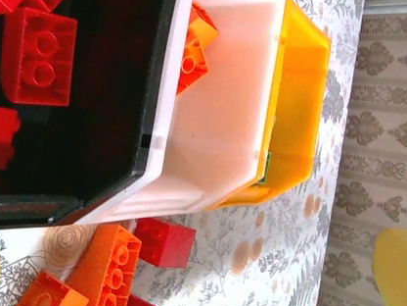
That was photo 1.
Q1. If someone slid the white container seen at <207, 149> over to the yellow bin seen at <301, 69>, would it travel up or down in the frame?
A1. up

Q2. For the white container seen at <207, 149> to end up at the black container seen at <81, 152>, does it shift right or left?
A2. left

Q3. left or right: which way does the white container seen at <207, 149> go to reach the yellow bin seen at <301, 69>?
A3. right

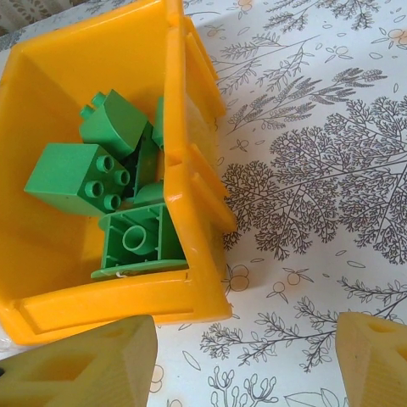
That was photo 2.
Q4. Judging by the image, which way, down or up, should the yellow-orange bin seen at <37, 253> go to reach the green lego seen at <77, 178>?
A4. up

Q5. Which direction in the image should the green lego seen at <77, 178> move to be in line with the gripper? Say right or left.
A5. right

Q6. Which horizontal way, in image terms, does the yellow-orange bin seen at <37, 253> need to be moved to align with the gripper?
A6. right

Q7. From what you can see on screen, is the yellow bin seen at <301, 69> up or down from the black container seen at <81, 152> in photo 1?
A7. up

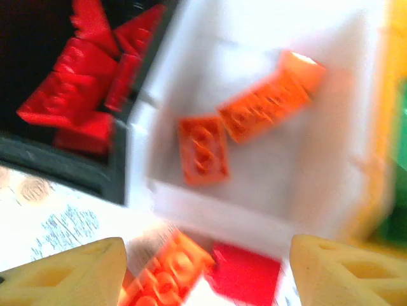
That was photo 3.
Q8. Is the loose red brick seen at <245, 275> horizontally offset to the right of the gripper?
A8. yes

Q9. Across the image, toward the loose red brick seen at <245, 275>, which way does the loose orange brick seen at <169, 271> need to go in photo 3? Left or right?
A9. right

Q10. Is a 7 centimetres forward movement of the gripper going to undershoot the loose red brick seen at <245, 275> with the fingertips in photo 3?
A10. no

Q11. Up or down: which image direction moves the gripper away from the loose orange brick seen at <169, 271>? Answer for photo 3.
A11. up

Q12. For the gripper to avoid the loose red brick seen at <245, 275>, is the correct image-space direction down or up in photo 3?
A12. up

